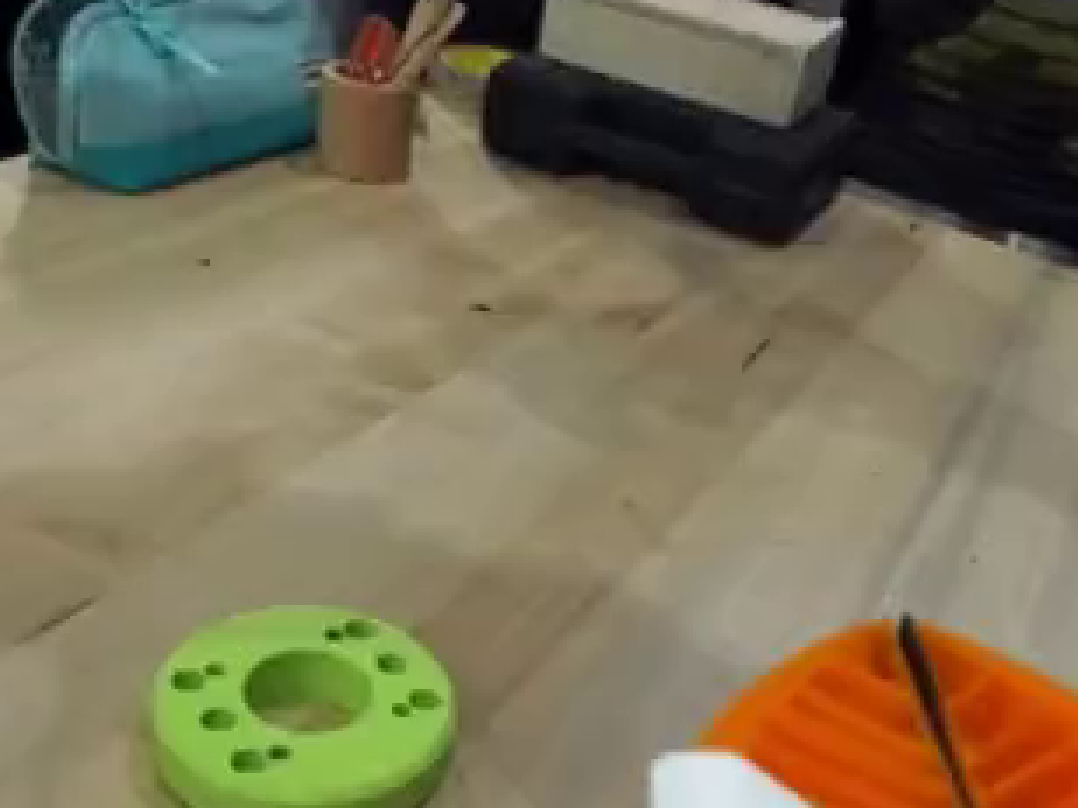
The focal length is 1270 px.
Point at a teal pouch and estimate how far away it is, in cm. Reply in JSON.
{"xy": [162, 64], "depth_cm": 70.2}
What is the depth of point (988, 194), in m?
1.521
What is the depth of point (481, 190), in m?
0.820
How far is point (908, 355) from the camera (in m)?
0.730
